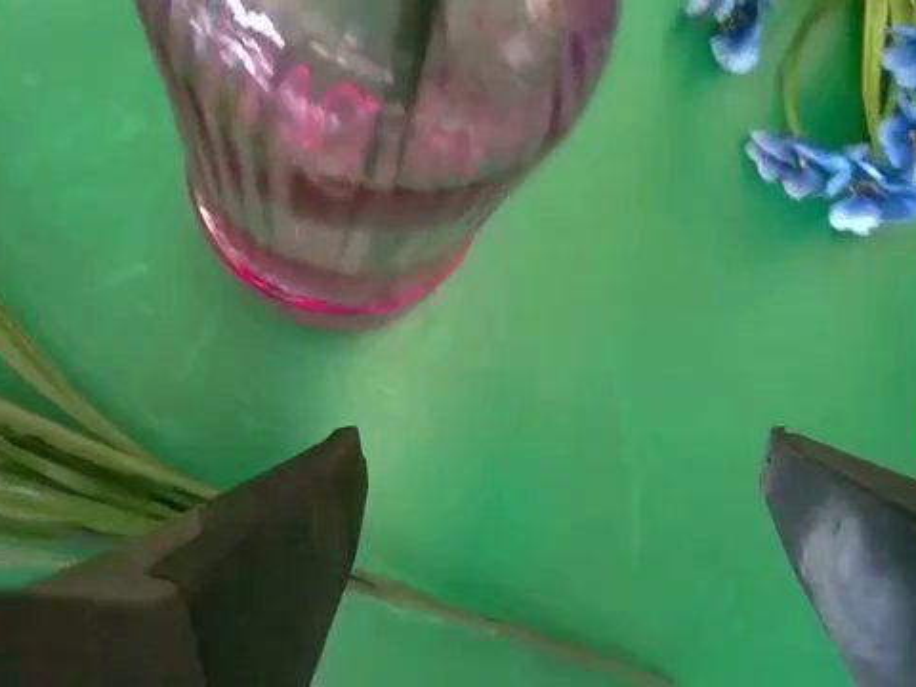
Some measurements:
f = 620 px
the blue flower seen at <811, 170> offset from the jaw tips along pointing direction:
11.6 cm
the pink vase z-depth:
6.6 cm
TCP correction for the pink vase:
Left: 2.5 cm and up: 5.7 cm
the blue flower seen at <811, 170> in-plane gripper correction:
Right: 8.8 cm and up: 4.1 cm
